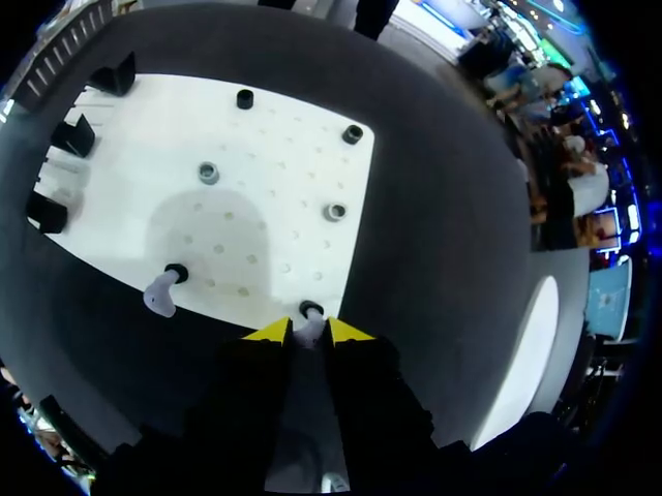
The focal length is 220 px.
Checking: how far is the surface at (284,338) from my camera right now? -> Approximately 90mm.
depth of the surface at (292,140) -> Estimated at 133mm.
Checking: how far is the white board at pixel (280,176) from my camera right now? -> Depth: 129mm.
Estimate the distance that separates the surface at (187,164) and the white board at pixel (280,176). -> Just about 61mm.
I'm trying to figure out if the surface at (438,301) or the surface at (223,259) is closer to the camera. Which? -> The surface at (223,259), I think.
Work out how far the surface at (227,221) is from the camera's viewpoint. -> That's 118mm.
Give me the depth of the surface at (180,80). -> About 112mm from the camera.
